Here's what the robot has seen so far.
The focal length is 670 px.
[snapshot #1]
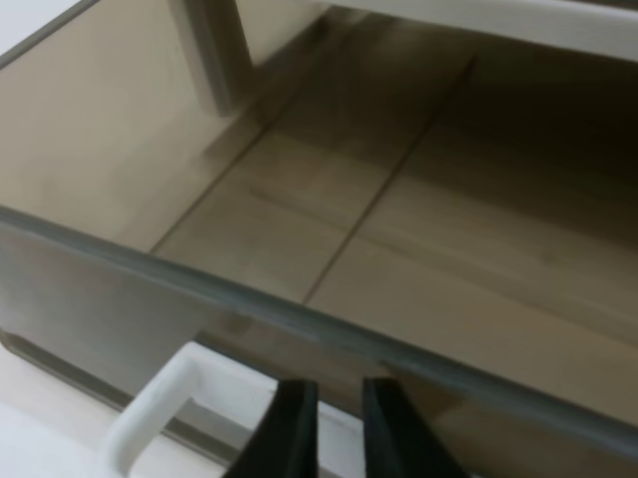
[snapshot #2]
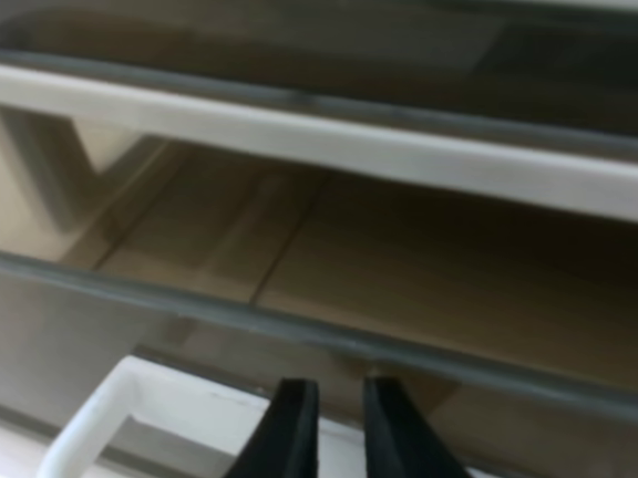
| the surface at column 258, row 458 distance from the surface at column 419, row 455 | 2 centimeters |
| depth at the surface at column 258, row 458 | 9 centimeters |
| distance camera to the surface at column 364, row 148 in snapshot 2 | 14 centimeters |
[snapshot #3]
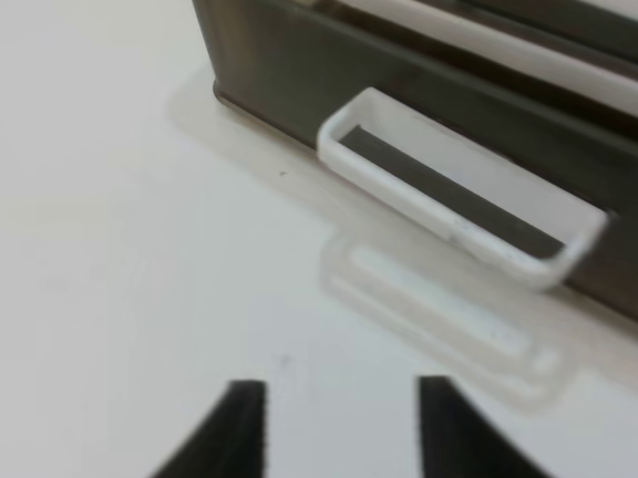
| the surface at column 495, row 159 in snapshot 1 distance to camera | 29 centimeters |
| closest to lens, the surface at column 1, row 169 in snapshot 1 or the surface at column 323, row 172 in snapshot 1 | The surface at column 1, row 169 in snapshot 1 |
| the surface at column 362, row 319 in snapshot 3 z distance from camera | 28 centimeters |
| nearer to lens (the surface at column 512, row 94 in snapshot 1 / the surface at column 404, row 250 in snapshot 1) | The surface at column 404, row 250 in snapshot 1 |
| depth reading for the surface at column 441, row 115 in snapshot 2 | 14 centimeters |
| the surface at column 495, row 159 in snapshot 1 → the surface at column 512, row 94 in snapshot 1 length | 5 centimeters |
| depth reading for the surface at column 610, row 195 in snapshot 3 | 21 centimeters |
